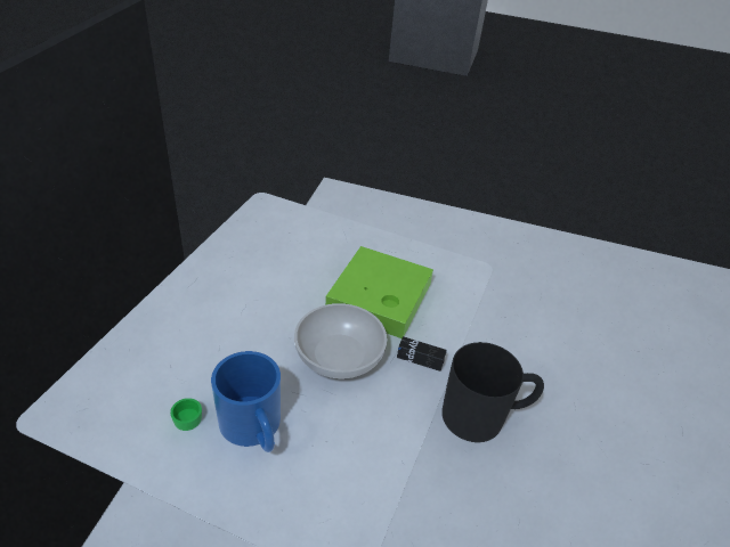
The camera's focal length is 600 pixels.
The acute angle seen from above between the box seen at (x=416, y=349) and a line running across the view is 19 deg.
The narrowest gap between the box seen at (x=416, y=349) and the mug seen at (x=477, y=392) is 35 mm.
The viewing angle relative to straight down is 49 deg.
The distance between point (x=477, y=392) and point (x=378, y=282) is 209 mm.
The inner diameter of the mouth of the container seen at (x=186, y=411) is 29 mm.
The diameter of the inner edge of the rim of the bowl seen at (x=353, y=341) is 111 mm.
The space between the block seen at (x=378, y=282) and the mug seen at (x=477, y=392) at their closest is 105 mm.
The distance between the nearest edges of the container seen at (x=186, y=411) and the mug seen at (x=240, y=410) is 18 mm.
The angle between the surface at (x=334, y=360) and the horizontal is 0 deg.
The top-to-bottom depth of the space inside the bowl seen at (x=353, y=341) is 32 mm.
